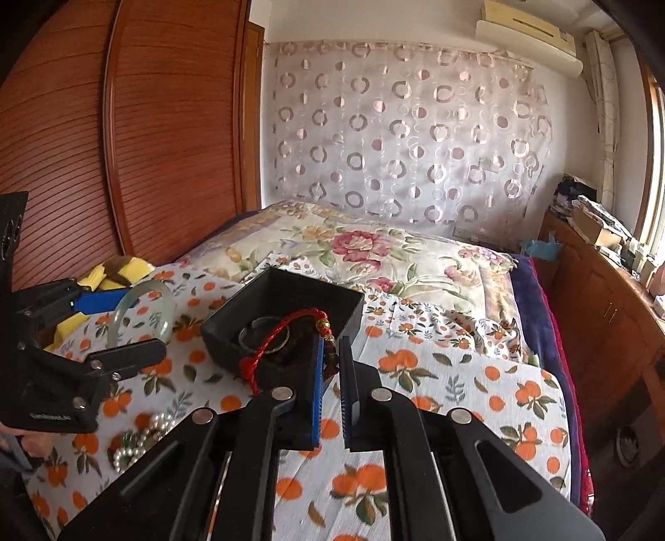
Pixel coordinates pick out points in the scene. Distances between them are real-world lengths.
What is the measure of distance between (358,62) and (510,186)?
149.2 cm

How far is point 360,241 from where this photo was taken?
1156mm

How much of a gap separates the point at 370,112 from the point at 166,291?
1998mm

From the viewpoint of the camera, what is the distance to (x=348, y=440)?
0.225 feet

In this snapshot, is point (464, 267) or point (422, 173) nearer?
point (464, 267)

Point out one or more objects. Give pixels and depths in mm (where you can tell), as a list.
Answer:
- red cord bracelet [266, 346]
- wooden panel wall [146, 125]: 618 mm
- box [233, 329]: 270 mm
- wooden cabinet [603, 300]

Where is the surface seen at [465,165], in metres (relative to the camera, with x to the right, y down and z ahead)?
(1.002, -0.856, 1.581)

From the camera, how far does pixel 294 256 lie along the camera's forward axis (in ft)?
3.326

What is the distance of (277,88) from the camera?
5.636ft

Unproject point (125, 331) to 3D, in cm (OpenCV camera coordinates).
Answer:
(-29.4, 7.3, 27.3)

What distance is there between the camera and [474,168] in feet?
5.107

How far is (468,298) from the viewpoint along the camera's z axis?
823 millimetres

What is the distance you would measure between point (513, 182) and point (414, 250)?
121.6cm

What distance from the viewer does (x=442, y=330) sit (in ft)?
2.183

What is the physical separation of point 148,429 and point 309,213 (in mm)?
1297

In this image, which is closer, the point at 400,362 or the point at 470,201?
the point at 400,362

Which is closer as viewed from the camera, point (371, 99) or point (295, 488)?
point (295, 488)

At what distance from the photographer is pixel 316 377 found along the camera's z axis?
0.289 feet
